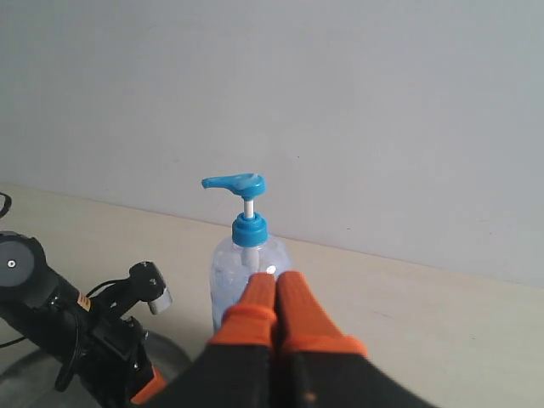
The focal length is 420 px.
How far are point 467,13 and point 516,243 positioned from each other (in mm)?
345

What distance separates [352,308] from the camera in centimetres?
61.8

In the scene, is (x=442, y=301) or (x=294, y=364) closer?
(x=294, y=364)

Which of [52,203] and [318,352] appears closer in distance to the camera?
[318,352]

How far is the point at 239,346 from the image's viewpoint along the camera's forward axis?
79 mm

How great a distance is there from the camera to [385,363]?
0.531m

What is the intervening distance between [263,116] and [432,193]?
0.957ft

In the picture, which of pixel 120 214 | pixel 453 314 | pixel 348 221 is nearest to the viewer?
pixel 453 314

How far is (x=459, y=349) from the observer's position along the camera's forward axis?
550mm

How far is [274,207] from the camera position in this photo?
0.764 metres

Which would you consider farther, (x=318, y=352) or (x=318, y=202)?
(x=318, y=202)

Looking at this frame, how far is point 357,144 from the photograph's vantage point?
2.133ft

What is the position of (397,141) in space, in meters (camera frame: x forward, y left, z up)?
(0.626, -0.189, 0.069)

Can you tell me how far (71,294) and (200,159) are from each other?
0.419m

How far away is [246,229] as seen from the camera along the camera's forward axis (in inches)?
16.05

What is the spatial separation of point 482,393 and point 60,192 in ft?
2.900

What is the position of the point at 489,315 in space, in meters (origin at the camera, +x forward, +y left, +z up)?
(0.605, -0.312, -0.183)

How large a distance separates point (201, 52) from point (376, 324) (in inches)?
19.20

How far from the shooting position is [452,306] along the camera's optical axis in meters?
0.623

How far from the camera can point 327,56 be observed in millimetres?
602

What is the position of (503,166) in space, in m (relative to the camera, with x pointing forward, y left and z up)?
(0.591, -0.325, 0.031)

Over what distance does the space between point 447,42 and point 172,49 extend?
414mm

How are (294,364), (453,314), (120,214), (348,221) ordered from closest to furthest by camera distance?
(294,364) → (453,314) → (348,221) → (120,214)
